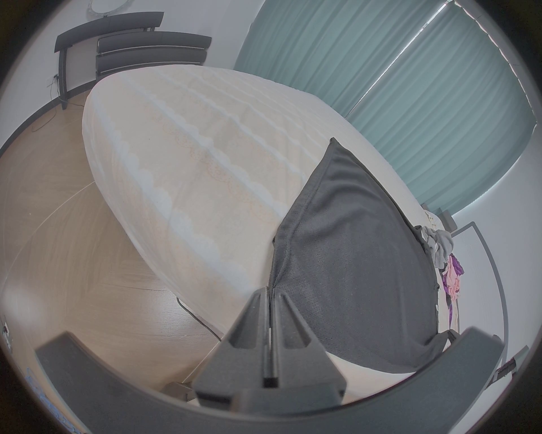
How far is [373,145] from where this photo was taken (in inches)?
48.57

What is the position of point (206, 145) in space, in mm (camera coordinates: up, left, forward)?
(79, 70, 146)

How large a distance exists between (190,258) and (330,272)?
125 millimetres

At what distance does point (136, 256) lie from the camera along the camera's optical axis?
36.2cm

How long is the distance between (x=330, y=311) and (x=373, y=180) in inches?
14.45

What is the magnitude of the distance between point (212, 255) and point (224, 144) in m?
0.128

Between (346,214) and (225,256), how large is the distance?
16.6cm

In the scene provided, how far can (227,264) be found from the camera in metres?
0.104

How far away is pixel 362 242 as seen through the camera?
0.179 meters

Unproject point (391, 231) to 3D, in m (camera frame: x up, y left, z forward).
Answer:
(-0.030, -0.251, 0.249)

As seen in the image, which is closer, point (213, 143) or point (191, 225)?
point (191, 225)

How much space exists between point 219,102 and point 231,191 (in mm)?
196

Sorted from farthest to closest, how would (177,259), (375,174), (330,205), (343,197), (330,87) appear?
(330,87)
(375,174)
(343,197)
(330,205)
(177,259)

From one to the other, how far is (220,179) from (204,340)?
19.51 inches

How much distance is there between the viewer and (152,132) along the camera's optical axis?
122 mm

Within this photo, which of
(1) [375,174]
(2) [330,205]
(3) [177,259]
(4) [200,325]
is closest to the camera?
(3) [177,259]

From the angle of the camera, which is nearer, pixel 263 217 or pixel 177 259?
pixel 177 259

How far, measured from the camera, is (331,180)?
226mm

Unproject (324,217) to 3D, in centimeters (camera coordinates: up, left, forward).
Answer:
(0.0, -6.3, 16.5)

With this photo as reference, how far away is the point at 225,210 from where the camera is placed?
12.1cm

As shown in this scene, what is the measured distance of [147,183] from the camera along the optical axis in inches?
4.09

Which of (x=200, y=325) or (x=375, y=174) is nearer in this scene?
(x=200, y=325)

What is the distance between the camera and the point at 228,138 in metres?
0.168
